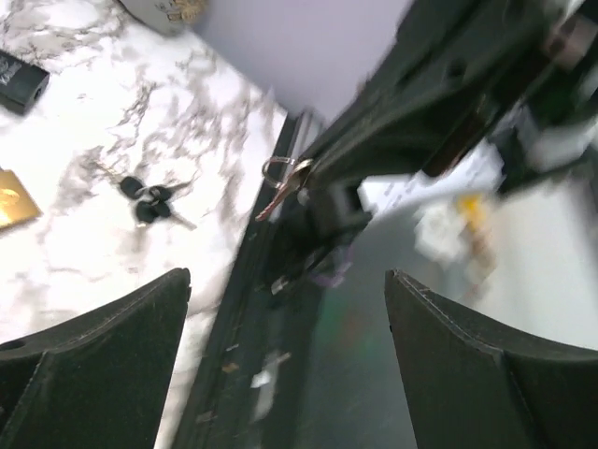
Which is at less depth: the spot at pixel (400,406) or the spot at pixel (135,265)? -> spot at pixel (135,265)
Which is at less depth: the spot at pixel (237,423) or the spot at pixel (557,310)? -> spot at pixel (237,423)
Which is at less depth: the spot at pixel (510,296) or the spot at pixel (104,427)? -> spot at pixel (104,427)
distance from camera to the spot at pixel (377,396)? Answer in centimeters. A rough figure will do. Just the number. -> 58
